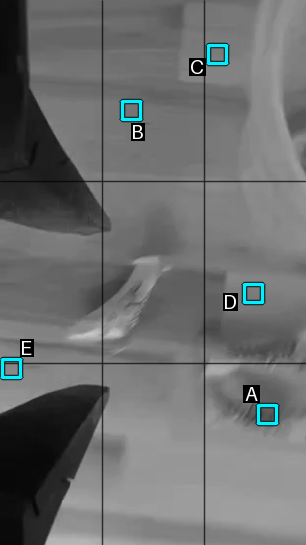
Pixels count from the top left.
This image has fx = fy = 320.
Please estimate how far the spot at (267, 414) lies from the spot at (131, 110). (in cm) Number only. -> 16.0
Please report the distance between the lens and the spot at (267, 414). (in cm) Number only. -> 15.1
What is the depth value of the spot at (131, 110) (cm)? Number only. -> 15.7
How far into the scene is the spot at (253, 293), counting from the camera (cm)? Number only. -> 15.8
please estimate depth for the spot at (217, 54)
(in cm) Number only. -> 15.4
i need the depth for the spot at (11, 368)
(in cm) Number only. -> 16.8
